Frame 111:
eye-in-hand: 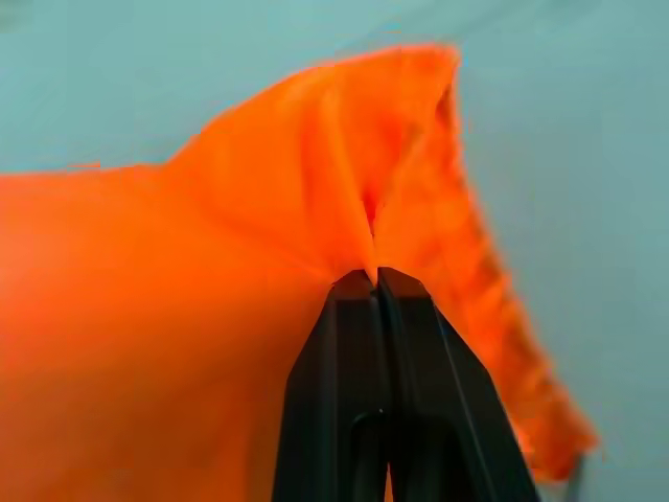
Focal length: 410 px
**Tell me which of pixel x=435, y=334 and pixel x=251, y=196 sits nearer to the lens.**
Of the two, pixel x=435, y=334 and pixel x=251, y=196, the one nearest the camera is pixel x=435, y=334.

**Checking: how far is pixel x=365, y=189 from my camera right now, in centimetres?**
The image puts pixel x=365, y=189 at a depth of 11.2 cm.

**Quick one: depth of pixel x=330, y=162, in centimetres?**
The distance between the lens and pixel x=330, y=162 is 11.3 cm.

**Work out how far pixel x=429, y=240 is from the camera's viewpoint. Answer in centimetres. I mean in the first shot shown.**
The distance from the camera to pixel x=429, y=240 comes out to 11.3 cm.

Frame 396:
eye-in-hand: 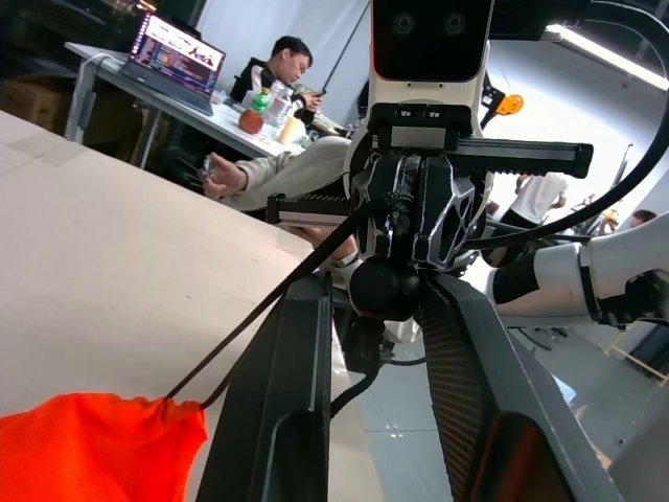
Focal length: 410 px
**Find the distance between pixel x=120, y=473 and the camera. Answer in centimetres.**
The distance from the camera to pixel x=120, y=473 comes out to 21.4 cm.

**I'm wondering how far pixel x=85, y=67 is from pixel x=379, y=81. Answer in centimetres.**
The real-world distance between pixel x=379, y=81 and pixel x=85, y=67 is approximately 131.9 cm.

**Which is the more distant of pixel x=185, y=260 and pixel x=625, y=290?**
Given pixel x=185, y=260 and pixel x=625, y=290, the farther one from the lens is pixel x=185, y=260.

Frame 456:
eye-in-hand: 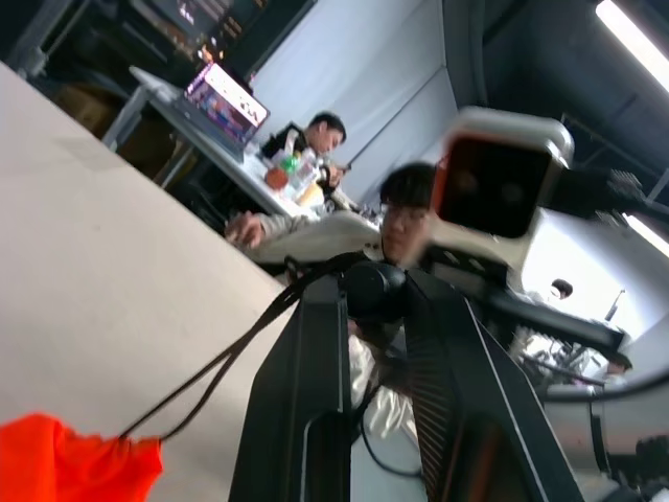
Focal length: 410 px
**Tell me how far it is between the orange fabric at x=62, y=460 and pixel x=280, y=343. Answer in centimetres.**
The Euclidean distance from the orange fabric at x=62, y=460 to pixel x=280, y=343 measures 20.3 cm.

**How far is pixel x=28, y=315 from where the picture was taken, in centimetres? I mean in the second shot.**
Along the camera's viewing axis, pixel x=28, y=315 is 28.2 cm out.

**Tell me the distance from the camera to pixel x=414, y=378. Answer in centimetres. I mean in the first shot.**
The estimated depth of pixel x=414, y=378 from the camera is 6.1 cm.

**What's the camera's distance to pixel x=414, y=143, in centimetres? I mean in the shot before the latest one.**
The estimated depth of pixel x=414, y=143 from the camera is 14.7 cm.

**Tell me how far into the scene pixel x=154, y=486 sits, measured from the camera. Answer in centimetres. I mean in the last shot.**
The distance from the camera to pixel x=154, y=486 is 23.0 cm.

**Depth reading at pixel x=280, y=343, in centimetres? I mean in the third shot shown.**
Pixel x=280, y=343 lies at roughly 7.4 cm from the camera.

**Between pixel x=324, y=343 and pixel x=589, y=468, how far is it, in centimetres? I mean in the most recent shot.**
The 3D distance between pixel x=589, y=468 and pixel x=324, y=343 comes to 30.9 cm.

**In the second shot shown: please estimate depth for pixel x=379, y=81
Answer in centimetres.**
Pixel x=379, y=81 lies at roughly 15.5 cm from the camera.

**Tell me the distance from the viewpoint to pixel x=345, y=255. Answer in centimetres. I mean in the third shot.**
Pixel x=345, y=255 appears at a camera distance of 16.4 cm.

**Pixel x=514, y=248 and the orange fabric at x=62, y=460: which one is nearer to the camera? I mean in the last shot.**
Looking at pixel x=514, y=248 and the orange fabric at x=62, y=460, the camera sits closer to pixel x=514, y=248.

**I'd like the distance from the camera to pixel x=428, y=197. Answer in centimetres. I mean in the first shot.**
Relative to the camera, pixel x=428, y=197 sits at a depth of 11.6 cm.

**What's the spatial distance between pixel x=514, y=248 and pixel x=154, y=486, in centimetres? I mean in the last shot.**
In the real scene, pixel x=514, y=248 and pixel x=154, y=486 are separated by 22.9 cm, point to point.

